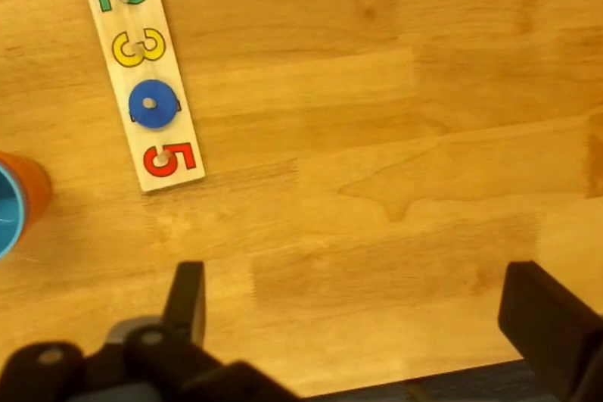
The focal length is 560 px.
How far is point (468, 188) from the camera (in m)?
0.49
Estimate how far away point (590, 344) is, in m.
0.12
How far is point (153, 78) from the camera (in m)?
0.44
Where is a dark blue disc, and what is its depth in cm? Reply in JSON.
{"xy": [153, 116], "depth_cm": 44.6}
